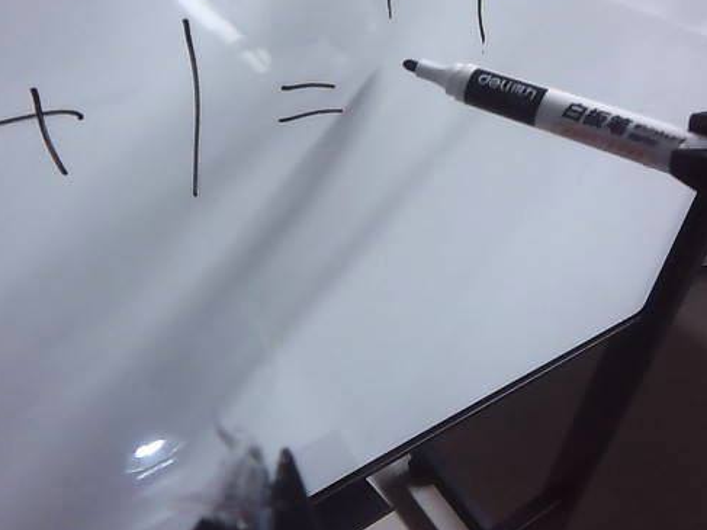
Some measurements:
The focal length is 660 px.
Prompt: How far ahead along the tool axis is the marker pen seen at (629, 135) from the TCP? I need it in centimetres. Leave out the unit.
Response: 14.0

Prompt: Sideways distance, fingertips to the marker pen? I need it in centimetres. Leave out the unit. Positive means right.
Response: 10.7

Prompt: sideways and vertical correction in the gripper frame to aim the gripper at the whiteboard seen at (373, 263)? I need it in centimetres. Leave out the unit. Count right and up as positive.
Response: (3.0, -11.2)

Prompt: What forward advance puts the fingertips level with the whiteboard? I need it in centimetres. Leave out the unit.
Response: 22.4

